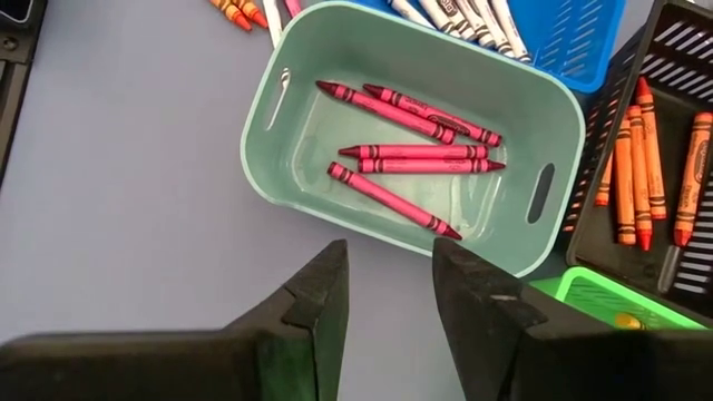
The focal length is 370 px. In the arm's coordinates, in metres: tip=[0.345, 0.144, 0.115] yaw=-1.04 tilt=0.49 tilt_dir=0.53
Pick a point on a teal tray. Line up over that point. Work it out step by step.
Teal tray: at (501, 206)
Going straight down, the gripper lands at: (373, 254)
Offset right in the image ≈ 0.078 m
Offset up in the image ≈ 0.030 m
Image right, in the arm's axes = (cos(yaw), sin(yaw)) = (cos(-1.04), sin(-1.04)) = (0.506, -0.862)
Image up, in the arm's axes = (-sin(yaw), cos(yaw)) = (0.862, 0.506)
Move = offset right × image right + offset up × image up = 0.078 × (0.506, -0.862) + 0.030 × (0.862, 0.506) = (0.065, -0.052) m
Goal = tip + move = (0.345, 0.144) + (0.065, -0.052) = (0.410, 0.092) m
Length of the move = √(0.065² + (-0.052)²) = 0.083 m
Lined up to begin with (within 0.02 m)? 0.083 ≥ 0.02, so no
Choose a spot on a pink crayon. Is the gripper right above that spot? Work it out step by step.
Pink crayon: at (380, 194)
Going straight down, the gripper lands at: (373, 254)
Offset right in the image ≈ 0.004 m
Offset up in the image ≈ 0.036 m
Image right, in the arm's axes = (cos(yaw), sin(yaw)) = (cos(-1.04), sin(-1.04)) = (0.506, -0.862)
Image up, in the arm's axes = (-sin(yaw), cos(yaw)) = (0.862, 0.506)
Move = offset right × image right + offset up × image up = 0.004 × (0.506, -0.862) + 0.036 × (0.862, 0.506) = (0.033, 0.015) m
Goal = tip + move = (0.345, 0.144) + (0.033, 0.015) = (0.378, 0.159) m
Length of the move = √(0.033² + 0.015²) = 0.036 m
Lined up (within 0.02 m)? 0.036 ≥ 0.02, so no
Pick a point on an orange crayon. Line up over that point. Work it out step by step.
Orange crayon: at (644, 98)
Going straight down, the gripper lands at: (373, 254)
Offset right in the image ≈ 0.172 m
Offset up in the image ≈ 0.099 m
Image right, in the arm's axes = (cos(yaw), sin(yaw)) = (cos(-1.04), sin(-1.04)) = (0.506, -0.862)
Image up, in the arm's axes = (-sin(yaw), cos(yaw)) = (0.862, 0.506)
Move = offset right × image right + offset up × image up = 0.172 × (0.506, -0.862) + 0.099 × (0.862, 0.506) = (0.172, -0.098) m
Goal = tip + move = (0.345, 0.144) + (0.172, -0.098) = (0.517, 0.046) m
Length of the move = √(0.172² + (-0.098)²) = 0.198 m
Lined up to begin with (within 0.02 m)? 0.198 ≥ 0.02, so no
